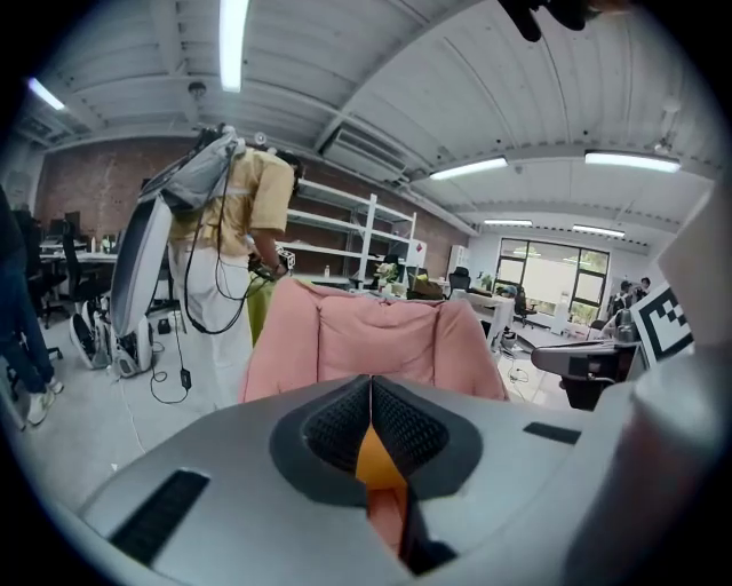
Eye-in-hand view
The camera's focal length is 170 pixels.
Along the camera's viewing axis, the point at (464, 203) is 392 centimeters out.
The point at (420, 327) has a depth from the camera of 49 centimeters.
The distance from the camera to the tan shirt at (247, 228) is 57 centimeters.
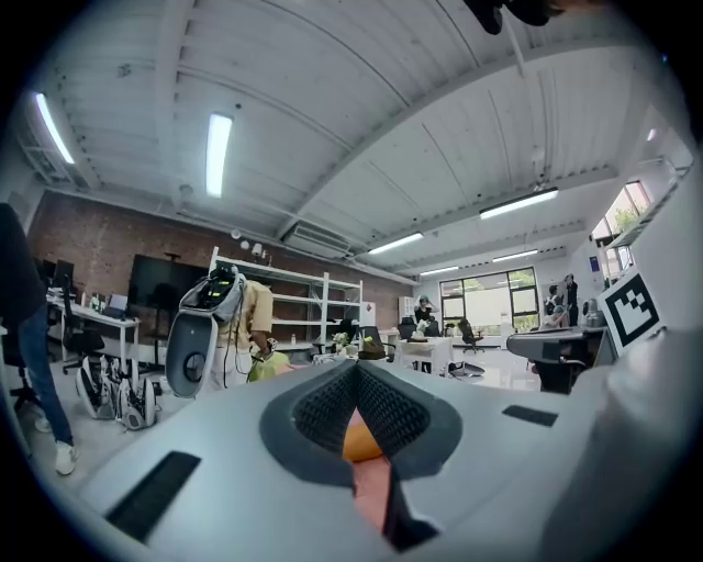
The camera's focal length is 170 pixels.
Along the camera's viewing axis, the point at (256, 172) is 177 centimeters out.
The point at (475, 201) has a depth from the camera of 217 centimeters.
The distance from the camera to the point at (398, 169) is 181 centimeters.
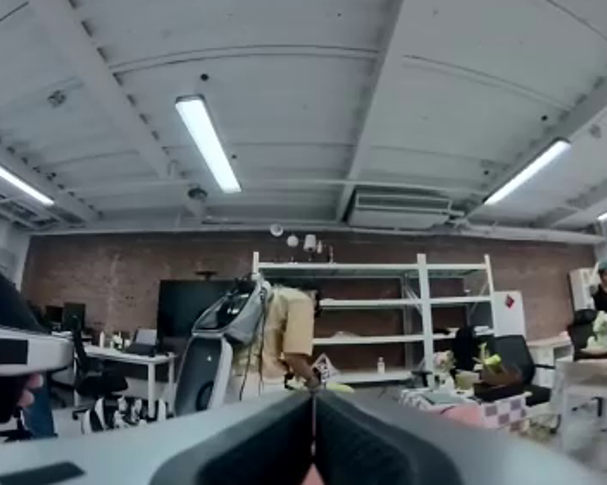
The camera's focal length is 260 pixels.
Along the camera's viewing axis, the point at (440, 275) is 331 centimeters out.
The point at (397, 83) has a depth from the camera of 176 centimeters.
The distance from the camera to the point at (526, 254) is 366 centimeters.
